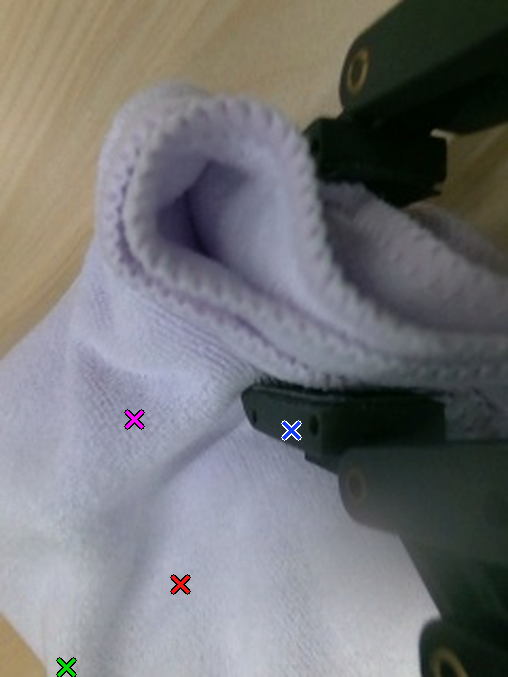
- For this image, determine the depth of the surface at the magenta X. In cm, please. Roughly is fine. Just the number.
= 11
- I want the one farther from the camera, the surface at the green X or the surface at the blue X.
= surface at the green X
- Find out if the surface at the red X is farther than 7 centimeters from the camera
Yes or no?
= Yes.
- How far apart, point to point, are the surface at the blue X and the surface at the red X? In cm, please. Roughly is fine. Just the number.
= 8
